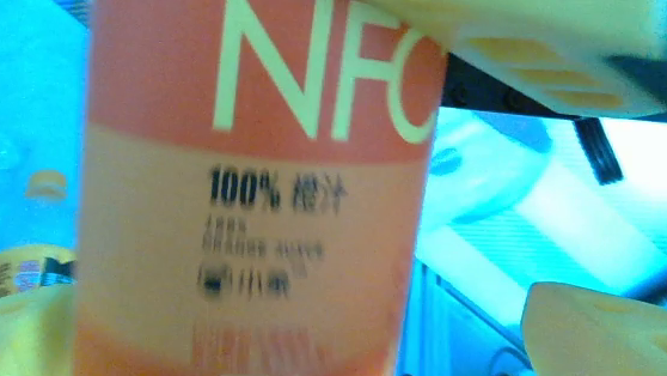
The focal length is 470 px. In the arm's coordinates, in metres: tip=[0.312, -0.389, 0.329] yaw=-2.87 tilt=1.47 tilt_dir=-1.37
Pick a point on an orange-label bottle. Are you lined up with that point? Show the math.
Orange-label bottle: pixel (263, 105)
Where the gripper would land if lowered straight down: (304, 308)
Error right in the image ~ -0.034 m
Error up in the image ~ -0.010 m, ignoring height (the point only appears above the landing spot because of the viewpoint)
Image right, in the arm's axes = (cos(yaw), sin(yaw)) = (cos(-2.87), sin(-2.87)) = (-0.963, -0.268)
Image up, in the arm's axes = (-sin(yaw), cos(yaw)) = (0.268, -0.963)
Move = error right * image right + error up * image up = -0.034 * (-0.963, -0.268) + (-0.010) * (0.268, -0.963) = (0.030, 0.019) m
New position = tip + move = (0.312, -0.389) + (0.030, 0.019) = (0.342, -0.370) m
Length of the move = sqrt(0.030**2 + 0.019**2) = 0.036 m
Lined up (within 0.02 m)? 0.036 >= 0.02, so no
